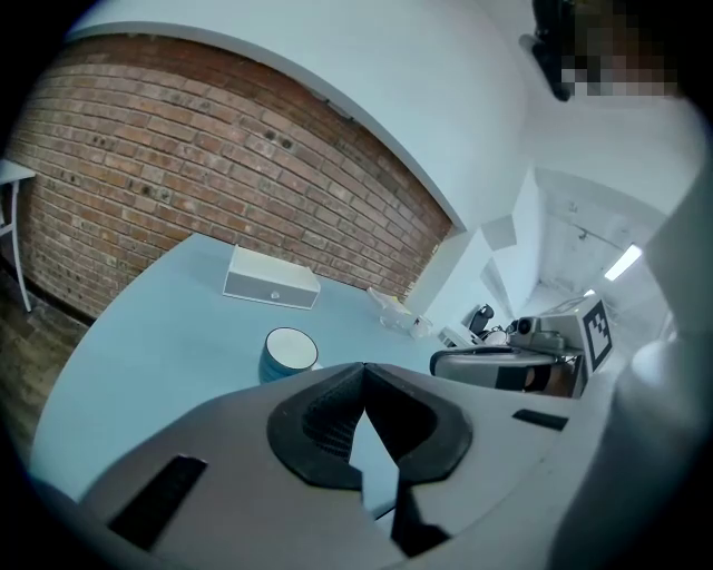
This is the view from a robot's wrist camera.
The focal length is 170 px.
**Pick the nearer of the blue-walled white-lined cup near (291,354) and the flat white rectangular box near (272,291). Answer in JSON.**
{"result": "blue-walled white-lined cup"}

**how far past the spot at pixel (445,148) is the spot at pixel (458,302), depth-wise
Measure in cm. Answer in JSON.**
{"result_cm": 58.1}

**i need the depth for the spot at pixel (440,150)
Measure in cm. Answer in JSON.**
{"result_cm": 59.0}

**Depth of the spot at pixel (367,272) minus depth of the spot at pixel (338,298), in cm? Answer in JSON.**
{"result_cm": 25.3}

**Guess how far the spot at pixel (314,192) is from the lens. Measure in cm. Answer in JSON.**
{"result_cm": 61.3}

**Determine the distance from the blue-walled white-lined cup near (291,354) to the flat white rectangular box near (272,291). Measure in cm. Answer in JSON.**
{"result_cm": 23.6}

